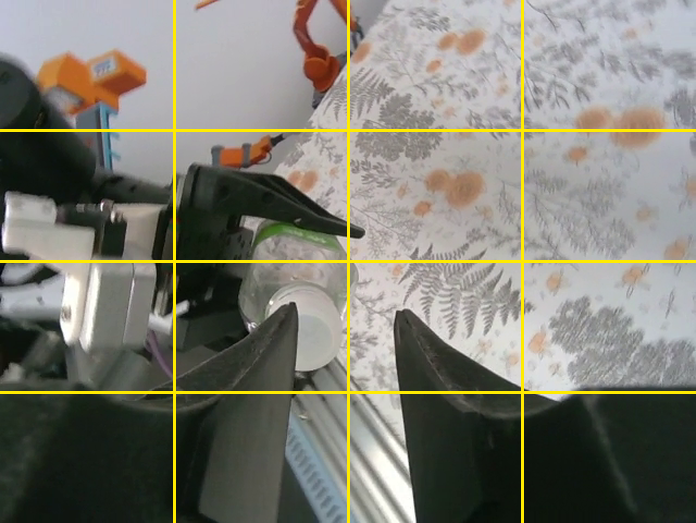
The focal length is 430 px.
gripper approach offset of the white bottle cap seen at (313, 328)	1.2 cm.
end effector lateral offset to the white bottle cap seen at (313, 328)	Left 1.4 cm.
